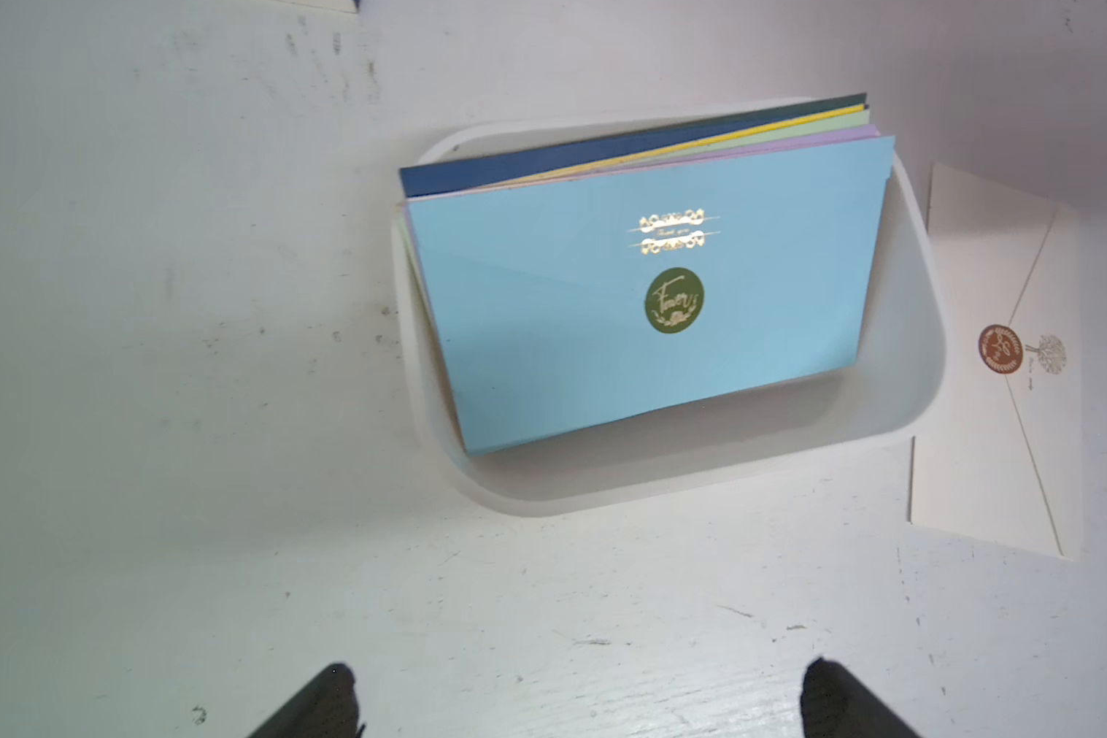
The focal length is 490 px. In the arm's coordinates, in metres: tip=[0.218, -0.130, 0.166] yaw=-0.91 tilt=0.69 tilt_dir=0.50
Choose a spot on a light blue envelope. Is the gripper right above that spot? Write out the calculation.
Light blue envelope: pixel (622, 296)
Spot straight below the gripper: (551, 587)
Gap right in the image ≈ 0.027 m
Gap up in the image ≈ 0.123 m
Image right, in the arm's axes = (cos(yaw), sin(yaw)) = (cos(-0.91), sin(-0.91)) = (0.614, -0.790)
Image up, in the arm's axes = (-sin(yaw), cos(yaw)) = (0.790, 0.614)
Move = gap right × image right + gap up × image up = 0.027 × (0.614, -0.790) + 0.123 × (0.790, 0.614) = (0.114, 0.054) m
Goal = tip + move = (0.218, -0.130) + (0.114, 0.054) = (0.332, -0.076) m
Length of the move = √(0.114² + 0.054²) = 0.126 m
Lined up (within 0.02 m)? 0.126 ≥ 0.02, so no
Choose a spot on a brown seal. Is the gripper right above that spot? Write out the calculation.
Brown seal: pixel (1002, 350)
Spot straight below the gripper: (551, 587)
Gap right in the image ≈ 0.276 m
Gap up in the image ≈ 0.126 m
Image right, in the arm's axes = (cos(yaw), sin(yaw)) = (cos(-0.91), sin(-0.91)) = (0.614, -0.790)
Image up, in the arm's axes = (-sin(yaw), cos(yaw)) = (0.790, 0.614)
Move = gap right × image right + gap up × image up = 0.276 × (0.614, -0.790) + 0.126 × (0.790, 0.614) = (0.269, -0.141) m
Goal = tip + move = (0.218, -0.130) + (0.269, -0.141) = (0.487, -0.271) m
Length of the move = √(0.269² + (-0.141)²) = 0.304 m
Lined up (within 0.02 m)? 0.304 ≥ 0.02, so no
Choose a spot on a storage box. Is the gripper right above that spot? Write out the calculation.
Storage box: pixel (900, 390)
Spot straight below the gripper: (551, 587)
Gap right in the image ≈ 0.169 m
Gap up in the image ≈ 0.088 m
Image right, in the arm's axes = (cos(yaw), sin(yaw)) = (cos(-0.91), sin(-0.91)) = (0.614, -0.790)
Image up, in the arm's axes = (-sin(yaw), cos(yaw)) = (0.790, 0.614)
Move = gap right × image right + gap up × image up = 0.169 × (0.614, -0.790) + 0.088 × (0.790, 0.614) = (0.173, -0.079) m
Goal = tip + move = (0.218, -0.130) + (0.173, -0.079) = (0.391, -0.209) m
Length of the move = √(0.173² + (-0.079)²) = 0.190 m
Lined up (within 0.02 m)? 0.190 ≥ 0.02, so no
